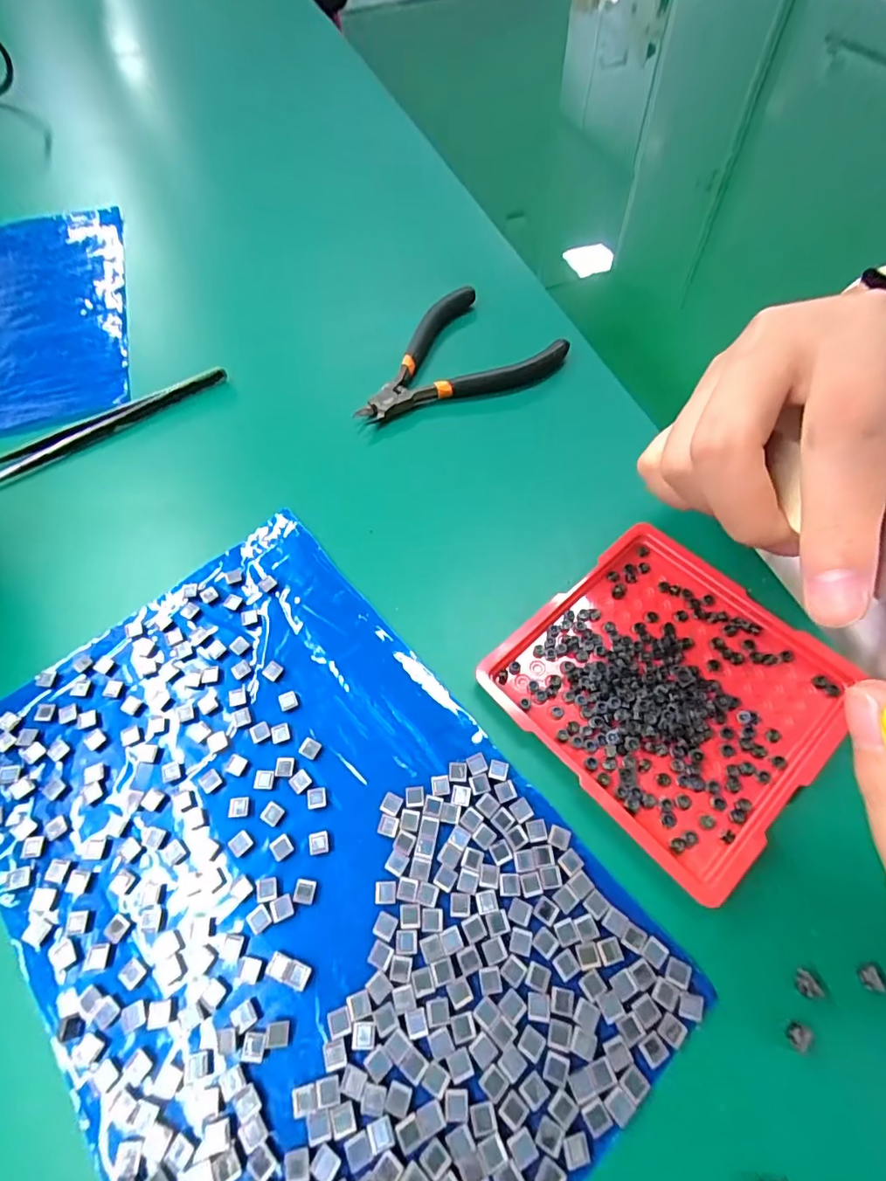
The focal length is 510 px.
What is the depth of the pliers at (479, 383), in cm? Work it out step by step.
Edges: (358, 410), (566, 359)
True size parallel to the image plane ≈ 11.9 cm
Size in the image = √((566 − 358)² + (410 − 359)²) = 214 px
Depth = focal length × true size ÷ size in the image = 510 × 11.9 ÷ 214 = 28.4 cm
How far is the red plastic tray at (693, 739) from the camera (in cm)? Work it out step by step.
Edges: (526, 621), (762, 854)
True size parallel to the image plane ≈ 11.9 cm
Size in the image = √((762 − 526)² + (854 − 621)²) = 332 px
Depth = focal length × true size ÷ size in the image = 510 × 11.9 ÷ 332 = 18.3 cm
